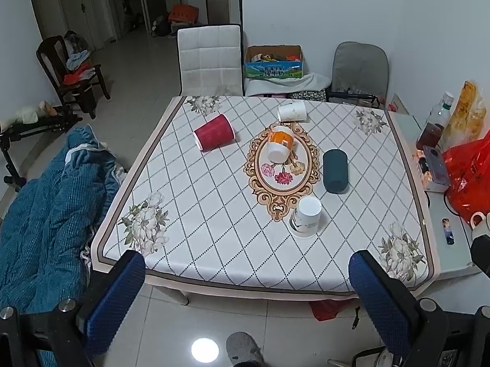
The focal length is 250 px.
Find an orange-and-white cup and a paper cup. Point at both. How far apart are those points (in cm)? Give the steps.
Orange-and-white cup: pixel (281, 141), depth ~ 67.8 cm
Paper cup: pixel (290, 111), depth ~ 80.1 cm
Offset in the image plane ~ 13.0 cm
Depth offset = 80.1 - 67.8 = 12.3 cm
Total distance = sqrt(offset in the image plane**2 + depth offset**2) = sqrt(13.0**2 + 12.3**2) = 17.9 cm
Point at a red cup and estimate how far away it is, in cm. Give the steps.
Location: (217, 132)
Edge pixels: (196, 142), (230, 125)
Span in the image = sqrt((230 - 196)**2 + (142 - 125)**2) = 38 px
Physical span ~ 11.2 cm
Depth = focal length * physical span / span in the image = 250 * 11.2 / 38 = 73.7 cm
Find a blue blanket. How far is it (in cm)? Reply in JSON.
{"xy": [38, 268], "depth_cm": 85.0}
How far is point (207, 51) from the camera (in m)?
1.401
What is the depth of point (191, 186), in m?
0.670
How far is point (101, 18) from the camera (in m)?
3.500
